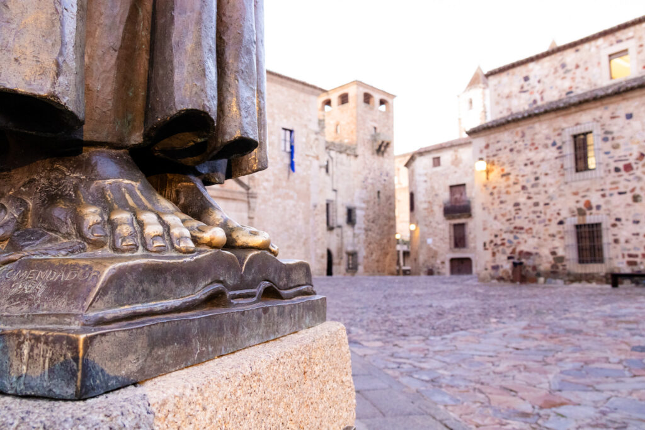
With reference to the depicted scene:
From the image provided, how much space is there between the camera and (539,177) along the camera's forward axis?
13156 millimetres

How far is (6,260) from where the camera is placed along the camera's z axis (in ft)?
2.69

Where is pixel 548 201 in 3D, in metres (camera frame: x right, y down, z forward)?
(6.62, -0.41, 12.91)

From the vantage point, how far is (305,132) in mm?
20594

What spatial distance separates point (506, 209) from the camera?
1375 cm

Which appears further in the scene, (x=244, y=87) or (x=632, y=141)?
(x=632, y=141)

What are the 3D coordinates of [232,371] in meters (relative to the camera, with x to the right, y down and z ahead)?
(-0.18, 0.31, 0.86)

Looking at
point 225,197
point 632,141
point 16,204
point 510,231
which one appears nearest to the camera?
point 16,204

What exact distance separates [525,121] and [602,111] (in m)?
2.04

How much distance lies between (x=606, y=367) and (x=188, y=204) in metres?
3.38

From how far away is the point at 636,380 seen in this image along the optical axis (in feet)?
9.59

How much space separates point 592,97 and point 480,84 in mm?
33037

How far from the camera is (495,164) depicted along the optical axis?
14.2m

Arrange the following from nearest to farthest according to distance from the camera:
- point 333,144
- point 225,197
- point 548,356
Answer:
point 548,356, point 225,197, point 333,144

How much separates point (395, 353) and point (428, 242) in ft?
76.0

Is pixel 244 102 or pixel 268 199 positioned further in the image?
pixel 268 199

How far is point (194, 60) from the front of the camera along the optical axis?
1051mm

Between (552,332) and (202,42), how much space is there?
483cm

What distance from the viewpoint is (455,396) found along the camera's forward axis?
2.73 meters

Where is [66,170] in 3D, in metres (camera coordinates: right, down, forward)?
(-0.60, -0.10, 1.03)

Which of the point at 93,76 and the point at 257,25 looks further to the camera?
the point at 257,25

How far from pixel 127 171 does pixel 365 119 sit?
26318 millimetres

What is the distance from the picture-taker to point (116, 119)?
3.59ft
